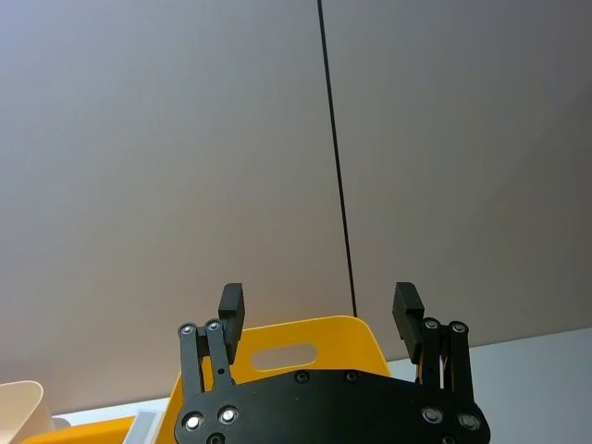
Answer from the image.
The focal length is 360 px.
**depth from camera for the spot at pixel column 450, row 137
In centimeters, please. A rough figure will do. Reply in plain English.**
Approximately 41 centimeters.

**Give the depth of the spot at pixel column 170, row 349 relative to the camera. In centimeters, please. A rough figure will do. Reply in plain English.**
That's 48 centimeters.

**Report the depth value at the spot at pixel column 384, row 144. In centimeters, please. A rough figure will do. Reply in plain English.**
Roughly 41 centimeters.

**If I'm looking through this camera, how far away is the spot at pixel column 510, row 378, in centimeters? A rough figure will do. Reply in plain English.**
Around 44 centimeters.

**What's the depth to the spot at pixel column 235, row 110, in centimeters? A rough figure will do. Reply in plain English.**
39 centimeters from the camera.

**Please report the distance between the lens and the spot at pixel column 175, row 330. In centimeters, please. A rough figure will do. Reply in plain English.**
The depth is 47 centimeters.

